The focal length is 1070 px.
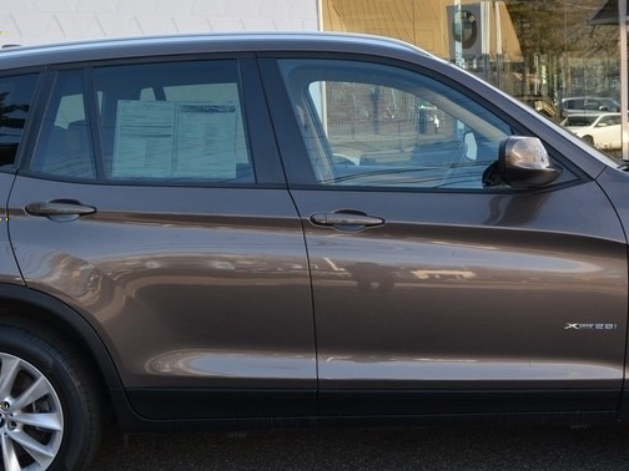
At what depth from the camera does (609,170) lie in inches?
164

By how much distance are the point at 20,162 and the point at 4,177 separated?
3.4 inches

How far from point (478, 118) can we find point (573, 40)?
1136 cm

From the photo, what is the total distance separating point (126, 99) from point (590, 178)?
1862mm

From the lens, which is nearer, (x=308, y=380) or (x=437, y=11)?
(x=308, y=380)

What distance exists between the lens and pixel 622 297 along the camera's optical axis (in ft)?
13.3

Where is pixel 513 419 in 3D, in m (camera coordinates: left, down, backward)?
(-0.78, 0.72, -4.15)

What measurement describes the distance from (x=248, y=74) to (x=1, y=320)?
1.37 m

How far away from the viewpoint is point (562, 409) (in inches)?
163

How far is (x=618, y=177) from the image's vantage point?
4157 millimetres

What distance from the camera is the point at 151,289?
13.6ft

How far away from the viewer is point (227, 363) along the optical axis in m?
4.16

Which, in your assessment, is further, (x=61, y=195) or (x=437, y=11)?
(x=437, y=11)

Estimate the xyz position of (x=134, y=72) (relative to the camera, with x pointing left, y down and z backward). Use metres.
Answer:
(0.72, -0.65, -4.36)

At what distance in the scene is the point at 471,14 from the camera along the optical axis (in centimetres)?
1324

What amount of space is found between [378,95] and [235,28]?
701 cm

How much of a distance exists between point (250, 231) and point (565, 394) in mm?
1374

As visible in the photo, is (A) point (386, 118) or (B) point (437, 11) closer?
(A) point (386, 118)

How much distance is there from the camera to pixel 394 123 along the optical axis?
13.9 feet

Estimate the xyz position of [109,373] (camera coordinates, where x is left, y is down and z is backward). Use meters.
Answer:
(0.79, 0.54, -4.21)

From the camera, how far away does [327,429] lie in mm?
4262
